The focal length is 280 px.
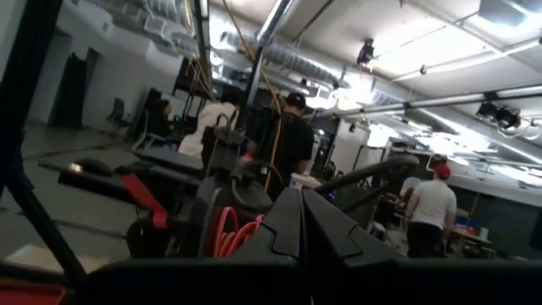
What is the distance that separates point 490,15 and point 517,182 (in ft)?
12.237

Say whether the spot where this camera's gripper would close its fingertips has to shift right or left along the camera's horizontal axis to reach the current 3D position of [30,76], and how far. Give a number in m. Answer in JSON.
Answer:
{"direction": "left", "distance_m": 0.431}

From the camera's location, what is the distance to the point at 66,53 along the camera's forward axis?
4.847 metres

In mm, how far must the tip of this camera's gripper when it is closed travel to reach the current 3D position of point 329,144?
5348

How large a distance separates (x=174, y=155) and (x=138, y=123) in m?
4.239

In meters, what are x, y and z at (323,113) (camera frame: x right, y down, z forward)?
(0.990, -0.791, 5.484)

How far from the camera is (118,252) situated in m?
2.227

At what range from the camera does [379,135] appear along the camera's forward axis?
17.123ft

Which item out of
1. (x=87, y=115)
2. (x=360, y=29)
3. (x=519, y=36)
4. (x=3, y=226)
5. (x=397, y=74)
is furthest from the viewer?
(x=87, y=115)

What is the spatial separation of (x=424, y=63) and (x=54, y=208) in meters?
4.726

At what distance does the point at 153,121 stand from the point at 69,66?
6.340 feet

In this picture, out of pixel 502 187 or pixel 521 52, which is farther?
pixel 502 187

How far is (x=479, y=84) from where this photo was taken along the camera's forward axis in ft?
12.428

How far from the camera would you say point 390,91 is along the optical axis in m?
4.600

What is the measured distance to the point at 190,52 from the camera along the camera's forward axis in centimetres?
486.8

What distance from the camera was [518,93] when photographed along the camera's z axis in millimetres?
2370

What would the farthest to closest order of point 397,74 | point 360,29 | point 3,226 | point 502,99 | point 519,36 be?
1. point 397,74
2. point 360,29
3. point 519,36
4. point 502,99
5. point 3,226

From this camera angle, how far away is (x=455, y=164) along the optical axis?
515.5cm

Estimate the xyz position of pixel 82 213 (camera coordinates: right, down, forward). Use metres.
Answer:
(-1.857, 0.586, 2.649)

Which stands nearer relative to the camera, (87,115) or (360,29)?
(360,29)

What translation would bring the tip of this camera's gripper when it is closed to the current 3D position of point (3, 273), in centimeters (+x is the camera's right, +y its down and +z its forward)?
(-52.2, 20.8, 40.9)

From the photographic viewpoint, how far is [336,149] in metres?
5.269

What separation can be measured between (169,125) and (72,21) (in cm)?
266.9

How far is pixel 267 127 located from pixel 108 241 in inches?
75.21

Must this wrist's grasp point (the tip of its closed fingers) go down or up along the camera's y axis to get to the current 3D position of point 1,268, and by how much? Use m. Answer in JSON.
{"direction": "down", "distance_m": 0.202}

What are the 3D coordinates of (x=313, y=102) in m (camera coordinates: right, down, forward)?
(0.778, -0.976, 5.302)
